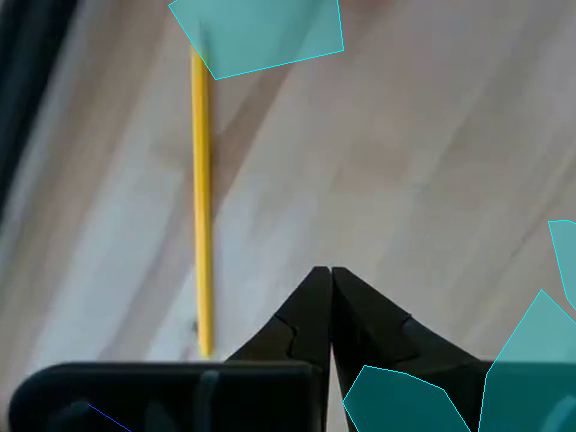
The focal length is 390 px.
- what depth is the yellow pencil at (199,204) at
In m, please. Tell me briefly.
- Depth: 0.196 m.
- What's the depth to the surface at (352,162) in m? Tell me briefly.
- I'd say 0.193 m.
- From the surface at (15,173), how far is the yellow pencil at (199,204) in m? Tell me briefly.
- Close to 0.088 m.
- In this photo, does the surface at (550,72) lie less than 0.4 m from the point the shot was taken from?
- yes
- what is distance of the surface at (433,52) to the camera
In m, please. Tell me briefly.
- Approximately 0.181 m.
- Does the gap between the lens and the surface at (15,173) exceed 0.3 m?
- no
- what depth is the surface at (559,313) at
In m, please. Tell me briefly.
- 0.217 m from the camera.
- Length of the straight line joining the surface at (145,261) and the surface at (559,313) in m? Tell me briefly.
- Straight line: 0.233 m.
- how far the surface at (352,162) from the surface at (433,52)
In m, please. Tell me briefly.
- ~0.064 m
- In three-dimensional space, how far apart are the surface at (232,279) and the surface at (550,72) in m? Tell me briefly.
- Estimated: 0.190 m.
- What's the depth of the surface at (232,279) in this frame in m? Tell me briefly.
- Looks like 0.208 m.
